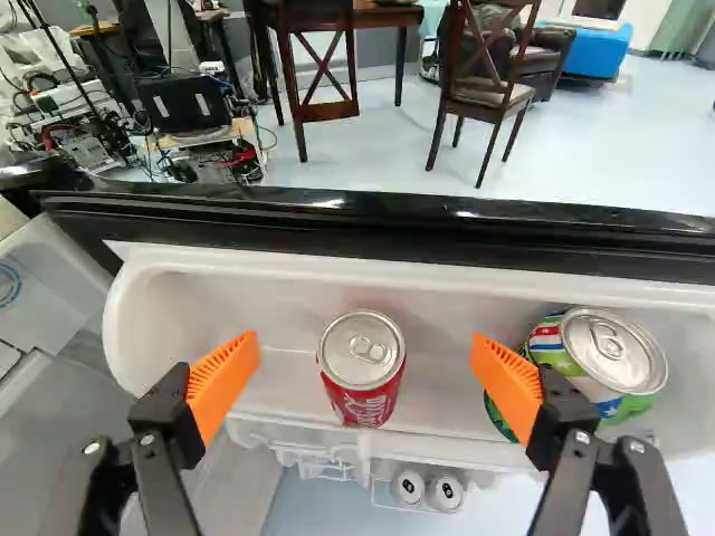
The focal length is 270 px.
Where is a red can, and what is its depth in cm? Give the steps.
Location: (361, 351)
Edges: (322, 369), (403, 369)
Size in pixels = 403 - 322 = 81 px
Actual size: about 4.8 cm
Distance from the camera = focal length * actual size / size in pixels = 270 * 4.8 / 81 = 16.0 cm
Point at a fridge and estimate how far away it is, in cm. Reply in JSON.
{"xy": [199, 265], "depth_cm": 16.1}
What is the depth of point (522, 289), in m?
0.150
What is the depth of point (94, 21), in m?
1.444
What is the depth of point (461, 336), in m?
0.214
